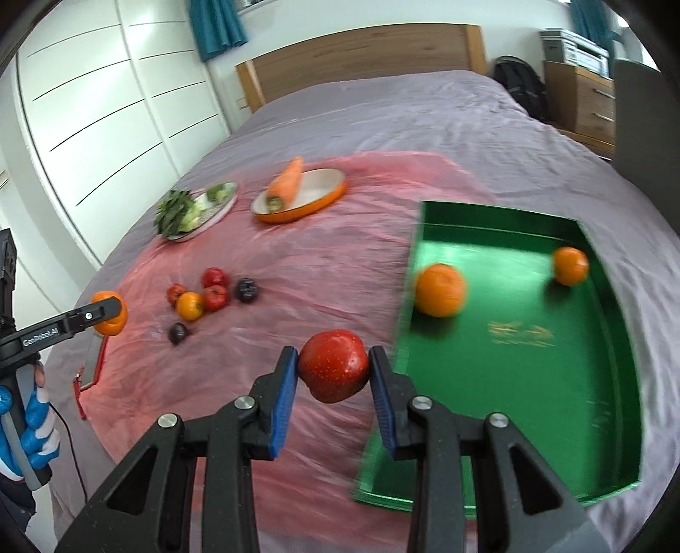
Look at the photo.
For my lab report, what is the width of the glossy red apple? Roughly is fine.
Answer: 3 cm
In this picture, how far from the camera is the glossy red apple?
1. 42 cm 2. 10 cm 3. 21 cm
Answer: 2
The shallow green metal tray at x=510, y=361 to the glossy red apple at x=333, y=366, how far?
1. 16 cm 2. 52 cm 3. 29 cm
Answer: 1
